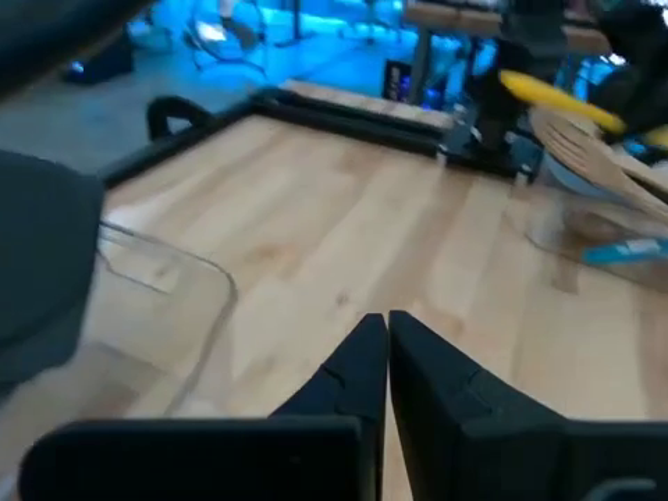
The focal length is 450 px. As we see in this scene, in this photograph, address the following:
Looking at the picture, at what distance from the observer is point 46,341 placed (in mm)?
245

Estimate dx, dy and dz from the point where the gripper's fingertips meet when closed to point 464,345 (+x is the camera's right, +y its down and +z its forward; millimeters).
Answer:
(89, 55, 242)

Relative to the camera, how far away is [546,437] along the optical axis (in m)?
0.038

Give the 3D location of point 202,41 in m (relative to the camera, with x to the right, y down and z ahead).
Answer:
(-1.070, -1.708, 3.713)

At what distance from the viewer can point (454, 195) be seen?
1.783ft

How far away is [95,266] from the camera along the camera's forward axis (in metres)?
0.259

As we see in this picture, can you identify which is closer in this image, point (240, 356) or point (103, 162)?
point (240, 356)

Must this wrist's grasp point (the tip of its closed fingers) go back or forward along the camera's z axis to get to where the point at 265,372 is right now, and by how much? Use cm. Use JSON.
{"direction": "forward", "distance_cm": 21.3}

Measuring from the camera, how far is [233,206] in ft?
1.625

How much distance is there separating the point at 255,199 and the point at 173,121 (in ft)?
0.764

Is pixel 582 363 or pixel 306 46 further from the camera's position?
pixel 306 46

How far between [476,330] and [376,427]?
0.327 m

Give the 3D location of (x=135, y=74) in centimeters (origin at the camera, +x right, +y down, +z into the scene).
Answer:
(-149.5, -132.9, 344.7)

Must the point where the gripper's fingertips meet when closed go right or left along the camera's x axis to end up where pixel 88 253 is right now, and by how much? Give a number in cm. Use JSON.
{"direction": "left", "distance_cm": 15.0}

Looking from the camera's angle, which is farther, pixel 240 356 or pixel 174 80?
pixel 174 80

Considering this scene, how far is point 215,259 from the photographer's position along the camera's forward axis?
1.384ft

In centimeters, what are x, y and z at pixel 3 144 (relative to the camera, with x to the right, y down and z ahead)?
(-173.3, -55.8, 240.5)

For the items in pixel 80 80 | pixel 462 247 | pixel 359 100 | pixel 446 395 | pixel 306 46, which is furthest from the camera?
pixel 306 46

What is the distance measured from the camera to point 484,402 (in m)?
0.062

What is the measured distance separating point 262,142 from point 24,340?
0.445 m

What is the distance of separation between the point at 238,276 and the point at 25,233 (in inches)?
7.24

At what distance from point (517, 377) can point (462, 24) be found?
5.477 feet

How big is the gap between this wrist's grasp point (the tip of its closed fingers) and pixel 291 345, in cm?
24.4

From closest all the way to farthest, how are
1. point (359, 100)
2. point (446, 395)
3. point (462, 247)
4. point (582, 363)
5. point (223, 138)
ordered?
point (446, 395)
point (582, 363)
point (462, 247)
point (223, 138)
point (359, 100)

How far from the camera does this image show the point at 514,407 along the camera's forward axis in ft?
0.200

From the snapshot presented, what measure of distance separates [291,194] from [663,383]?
0.393 m

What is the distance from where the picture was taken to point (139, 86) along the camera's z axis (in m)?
3.234
